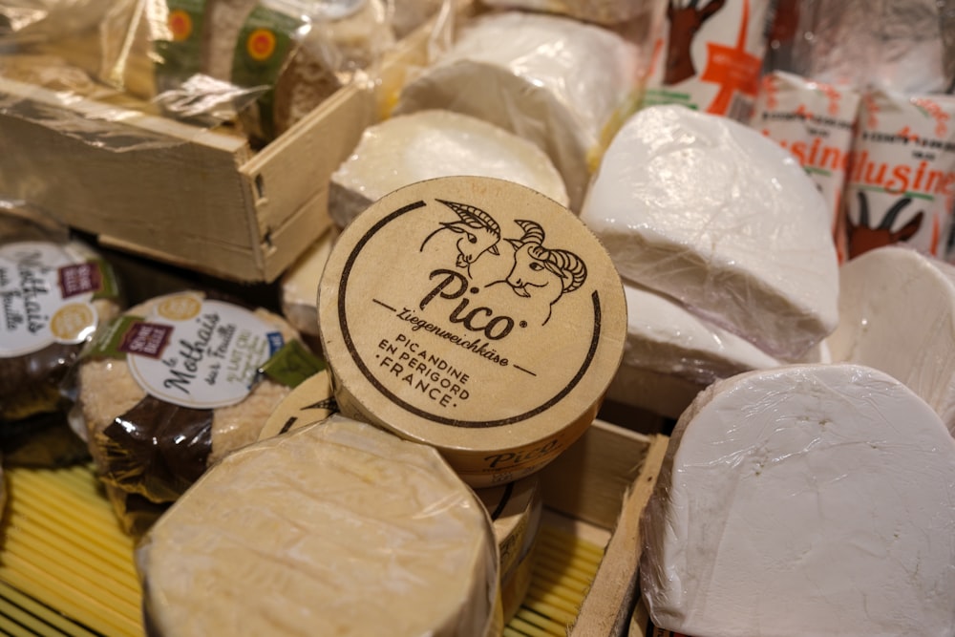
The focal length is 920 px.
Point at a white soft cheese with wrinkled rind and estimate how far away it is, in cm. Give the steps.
Position in the image: (718, 225)
Edge pixels: (615, 138), (835, 325)
Size in pixels = √((835 - 615)² + (325 - 138)²) = 289 px
Actual size ≈ 9.1 cm
Distance from the camera = focal length · actual size / size in pixels = 920 · 9.1 / 289 = 29.0 cm
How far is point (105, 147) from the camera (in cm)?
31.2
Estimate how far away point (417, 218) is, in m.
0.256
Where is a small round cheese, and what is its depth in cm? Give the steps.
Position in the image: (473, 323)
Edge pixels: (341, 234), (596, 409)
Size in pixels = √((596 - 341)² + (409 - 234)²) = 309 px
Actual size ≈ 8.1 cm
Distance from the camera = focal length · actual size / size in pixels = 920 · 8.1 / 309 = 24.1 cm
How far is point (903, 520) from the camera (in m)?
0.246
